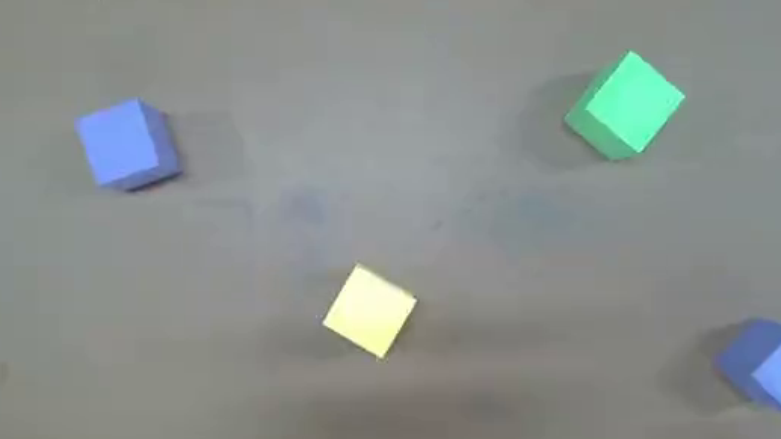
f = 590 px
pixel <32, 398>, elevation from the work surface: 0.0 cm
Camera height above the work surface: 57.4 cm
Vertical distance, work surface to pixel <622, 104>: 6.6 cm
